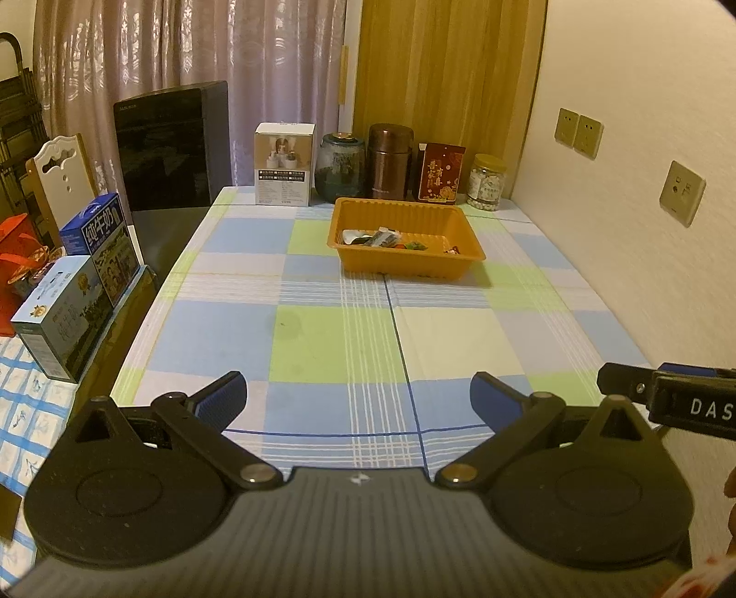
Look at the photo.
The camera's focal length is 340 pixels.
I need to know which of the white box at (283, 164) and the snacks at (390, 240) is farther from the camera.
The white box
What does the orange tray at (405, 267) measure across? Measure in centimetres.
27.5 centimetres
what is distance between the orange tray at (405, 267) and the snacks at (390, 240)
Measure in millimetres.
61 millimetres
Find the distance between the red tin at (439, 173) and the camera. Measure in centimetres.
82.1 centimetres
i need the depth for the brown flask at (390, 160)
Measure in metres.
0.788 metres
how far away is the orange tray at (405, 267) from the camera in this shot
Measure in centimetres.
59.4 centimetres
